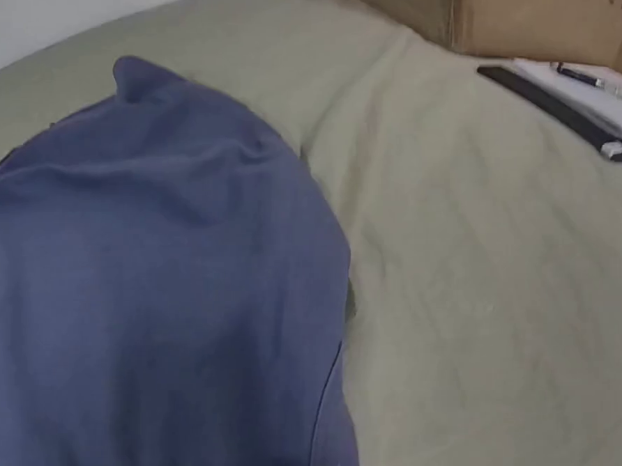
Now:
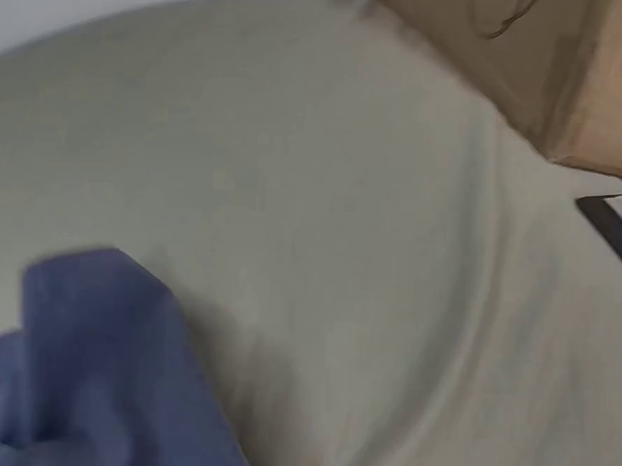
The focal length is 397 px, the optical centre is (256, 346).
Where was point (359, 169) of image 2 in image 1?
[299, 67]
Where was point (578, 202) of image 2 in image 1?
[478, 70]
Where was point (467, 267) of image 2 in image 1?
[375, 97]
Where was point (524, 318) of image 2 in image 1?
[420, 115]
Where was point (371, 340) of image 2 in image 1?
[306, 130]
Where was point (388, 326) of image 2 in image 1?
[317, 124]
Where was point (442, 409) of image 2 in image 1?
[358, 152]
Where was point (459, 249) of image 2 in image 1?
[369, 91]
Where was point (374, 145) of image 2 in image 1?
[311, 56]
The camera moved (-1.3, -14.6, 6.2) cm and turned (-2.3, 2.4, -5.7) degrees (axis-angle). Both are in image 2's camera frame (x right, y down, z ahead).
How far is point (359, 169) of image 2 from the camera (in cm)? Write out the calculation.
Same point in image 1: (299, 67)
Lens distortion: too large to triangulate
Estimated depth ≈ 22.8 cm
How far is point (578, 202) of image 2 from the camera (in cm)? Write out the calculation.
Same point in image 1: (478, 70)
Lens distortion: too large to triangulate
Estimated depth ≈ 21.3 cm
